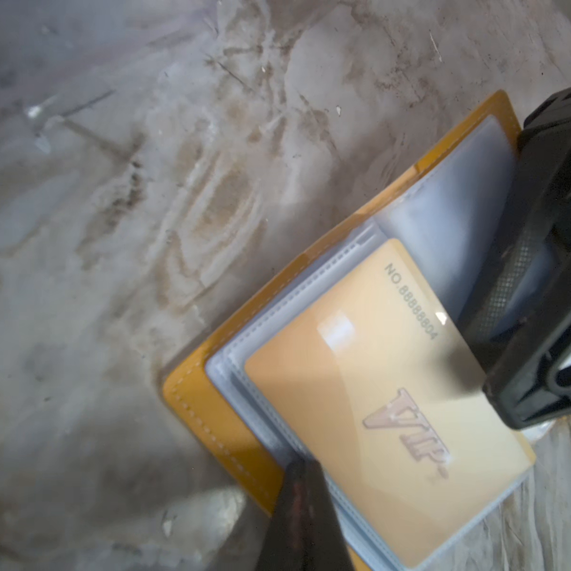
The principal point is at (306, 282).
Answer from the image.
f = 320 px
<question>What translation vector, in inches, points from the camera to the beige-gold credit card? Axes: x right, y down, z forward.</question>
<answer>0.7, 0.8, 3.5</answer>
